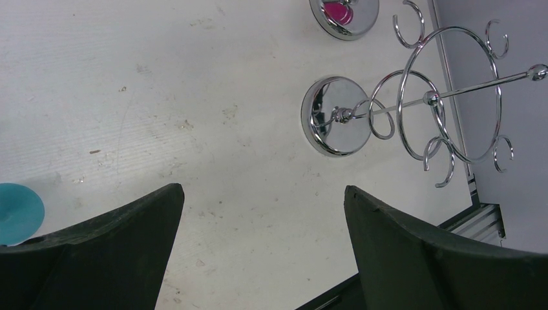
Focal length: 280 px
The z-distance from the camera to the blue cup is 33.4 cm.
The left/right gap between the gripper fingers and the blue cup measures 30.0 cm to the left.
